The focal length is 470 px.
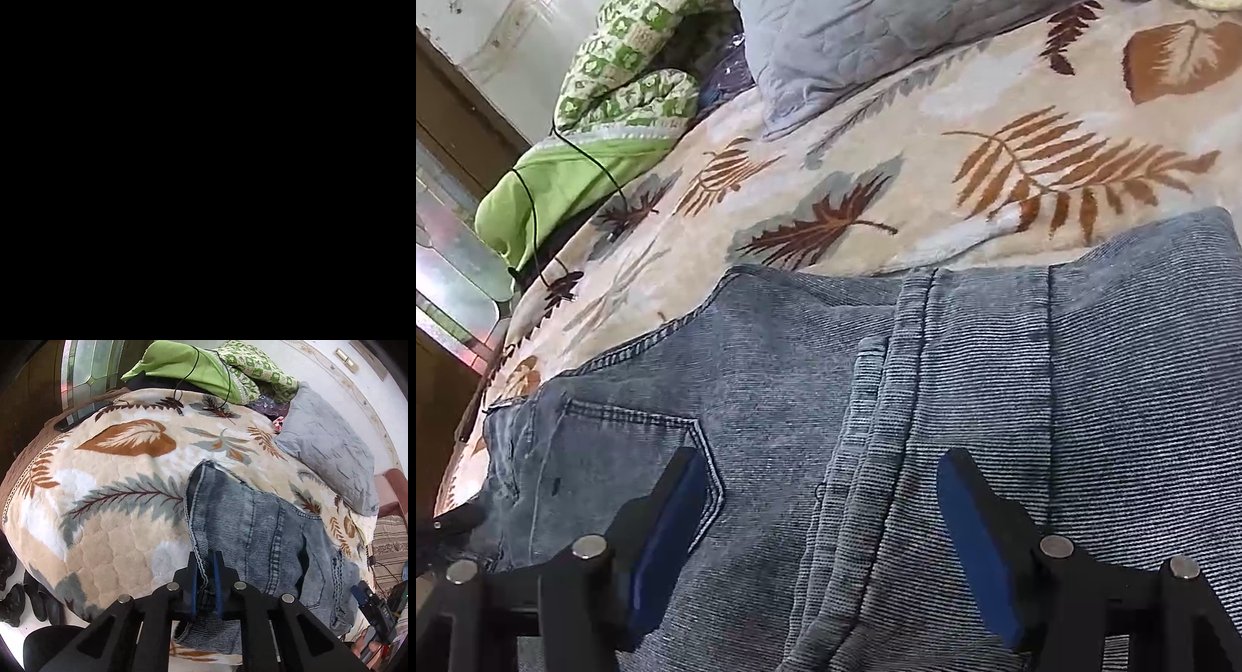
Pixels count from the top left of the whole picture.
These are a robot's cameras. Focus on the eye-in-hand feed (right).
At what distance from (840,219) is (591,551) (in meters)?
0.27

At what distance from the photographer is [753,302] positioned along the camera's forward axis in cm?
25.2

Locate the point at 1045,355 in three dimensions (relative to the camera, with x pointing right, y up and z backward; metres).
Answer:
(0.071, -0.007, -0.140)

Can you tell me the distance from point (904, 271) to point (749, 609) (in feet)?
0.57

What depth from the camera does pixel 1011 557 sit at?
0.07 m

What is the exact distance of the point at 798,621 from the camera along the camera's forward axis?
0.454 feet

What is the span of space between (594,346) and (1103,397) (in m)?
0.38

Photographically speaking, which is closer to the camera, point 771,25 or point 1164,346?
point 1164,346

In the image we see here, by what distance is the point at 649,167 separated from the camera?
0.61 metres

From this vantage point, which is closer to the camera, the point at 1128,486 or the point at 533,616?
the point at 533,616

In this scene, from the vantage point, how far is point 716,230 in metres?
0.40

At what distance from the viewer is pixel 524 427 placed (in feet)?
0.91

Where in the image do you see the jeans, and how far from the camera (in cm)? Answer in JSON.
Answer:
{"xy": [1149, 404], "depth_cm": 10.9}

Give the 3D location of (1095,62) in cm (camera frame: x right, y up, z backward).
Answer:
(20.5, 20.8, -26.7)

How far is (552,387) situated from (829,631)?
0.813ft

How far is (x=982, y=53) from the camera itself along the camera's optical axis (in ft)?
1.16

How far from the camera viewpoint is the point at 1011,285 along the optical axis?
0.16 meters
